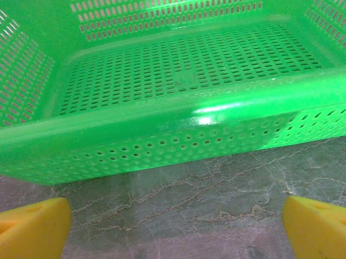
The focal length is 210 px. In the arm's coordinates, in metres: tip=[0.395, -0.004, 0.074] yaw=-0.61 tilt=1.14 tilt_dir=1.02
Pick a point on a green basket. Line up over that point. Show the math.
Green basket: pixel (178, 115)
Going straight down, the gripper lands at: (188, 237)
Offset right in the image ≈ 0.006 m (measured parallel to the ground, though from here the point appears left of the landing spot)
Offset up in the image ≈ 0.025 m
Image right, in the arm's axes = (cos(yaw), sin(yaw)) = (cos(-0.61), sin(-0.61)) = (0.820, -0.573)
Image up, in the arm's axes = (-sin(yaw), cos(yaw)) = (0.573, 0.820)
Move = offset right · image right + offset up · image up = 0.006 · (0.820, -0.573) + 0.025 · (0.573, 0.820) = (0.019, 0.017) m
Goal = tip + move = (0.395, -0.004) + (0.019, 0.017) = (0.414, 0.013) m
Length of the move = √(0.019² + 0.017²) = 0.025 m
Lined up to begin with (within 0.02 m)? 0.025 ≥ 0.02, so no
